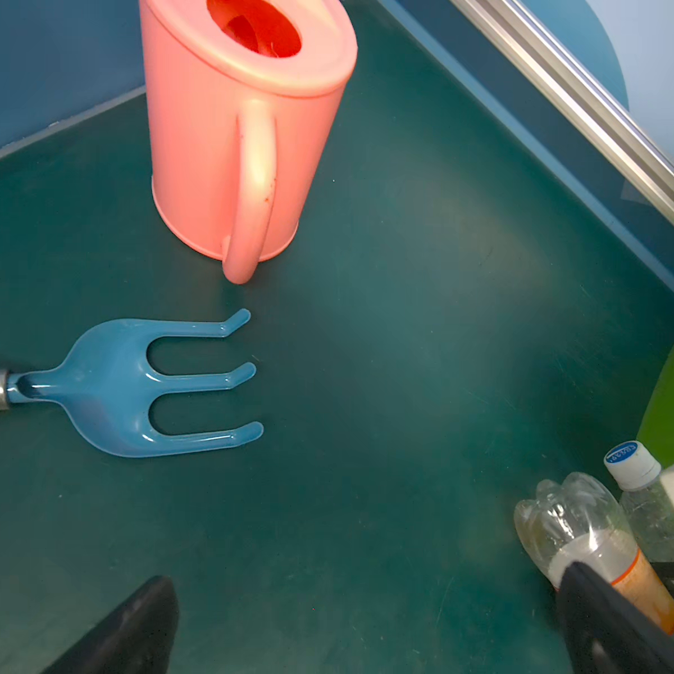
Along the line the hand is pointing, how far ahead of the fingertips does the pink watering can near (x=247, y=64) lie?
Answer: Around 12.1 centimeters to go.
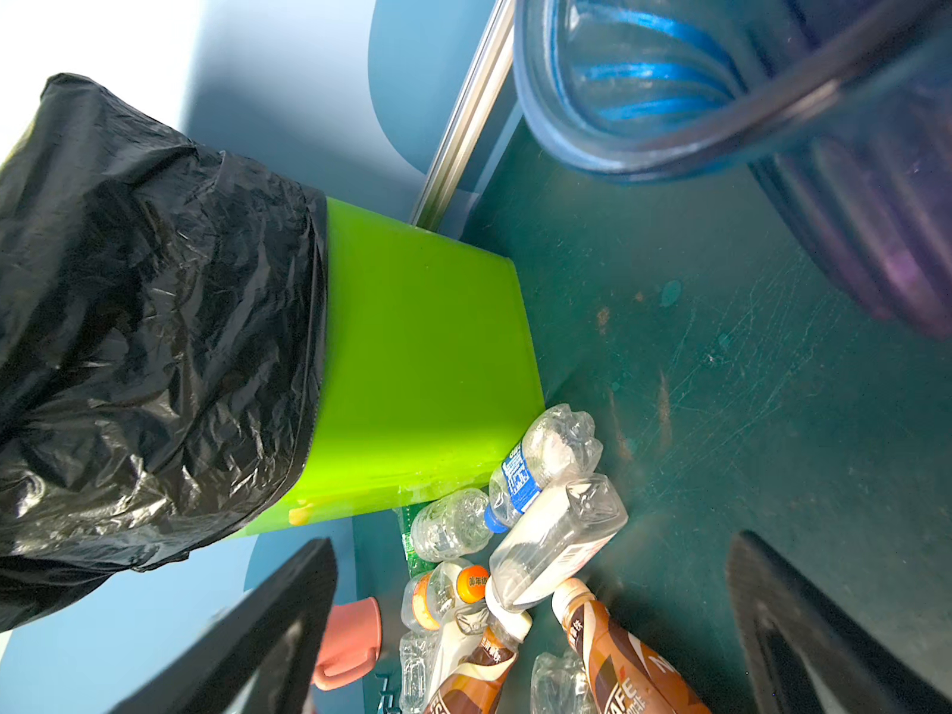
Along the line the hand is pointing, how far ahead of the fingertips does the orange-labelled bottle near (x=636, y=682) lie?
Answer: Around 6.3 centimeters to go.
